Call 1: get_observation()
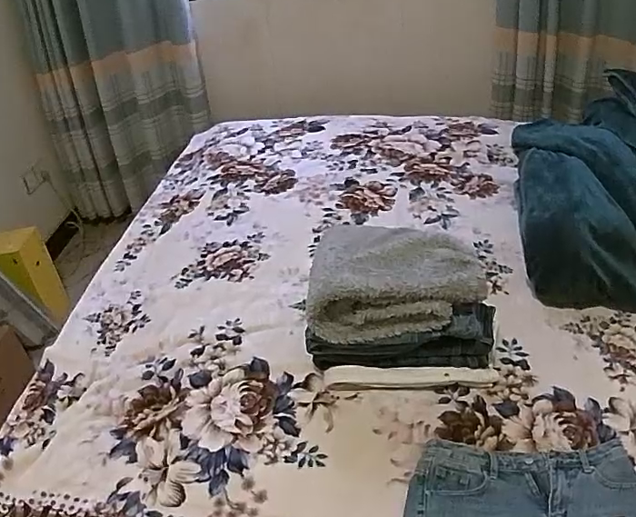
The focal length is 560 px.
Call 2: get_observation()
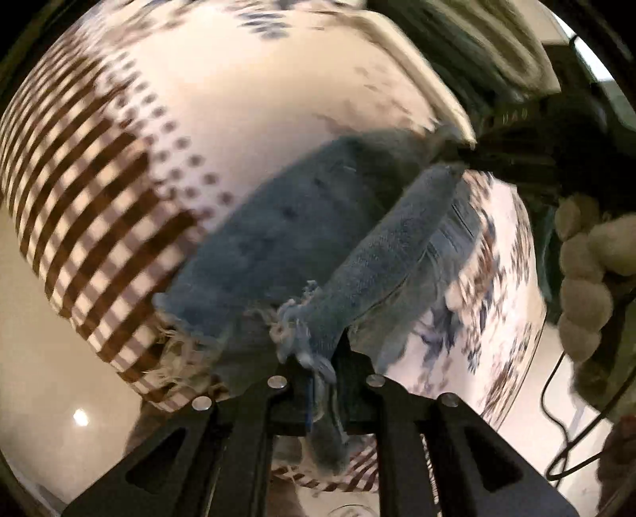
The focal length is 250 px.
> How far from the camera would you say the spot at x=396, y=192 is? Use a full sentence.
From the lens, the spot at x=396, y=192 is about 17.5 cm away.
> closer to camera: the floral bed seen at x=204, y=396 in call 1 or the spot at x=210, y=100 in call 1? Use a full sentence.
Of the floral bed seen at x=204, y=396 in call 1 and the spot at x=210, y=100 in call 1, the shallower in depth is the floral bed seen at x=204, y=396 in call 1.
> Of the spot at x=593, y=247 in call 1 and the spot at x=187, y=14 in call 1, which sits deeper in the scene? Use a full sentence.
Of the spot at x=593, y=247 in call 1 and the spot at x=187, y=14 in call 1, the one sitting further away is the spot at x=187, y=14 in call 1.
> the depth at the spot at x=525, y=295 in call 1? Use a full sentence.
The depth of the spot at x=525, y=295 in call 1 is 130.0 cm.
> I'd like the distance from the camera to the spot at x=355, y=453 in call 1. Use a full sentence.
The spot at x=355, y=453 in call 1 appears at a camera distance of 97.1 cm.
